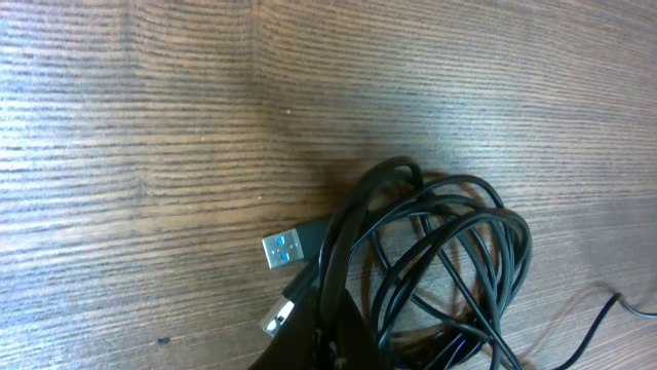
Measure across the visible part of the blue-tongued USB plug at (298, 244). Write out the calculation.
True size ≈ 1.3 cm
Edges: (293, 227), (304, 260)
Size in the image = sqrt((304 - 293)^2 + (260 - 227)^2) = 35 px
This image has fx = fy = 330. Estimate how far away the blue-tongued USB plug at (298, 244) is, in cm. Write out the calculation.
Depth = focal length * true size / size in the image = 330 * 1.3 / 35 = 12.3 cm
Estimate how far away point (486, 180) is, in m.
0.17
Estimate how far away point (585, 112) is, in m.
0.19
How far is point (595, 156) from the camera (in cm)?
20.6
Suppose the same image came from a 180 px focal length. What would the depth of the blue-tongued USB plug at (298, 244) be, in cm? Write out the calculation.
Depth = focal length * true size / size in the image = 180 * 1.3 / 35 = 6.7 cm
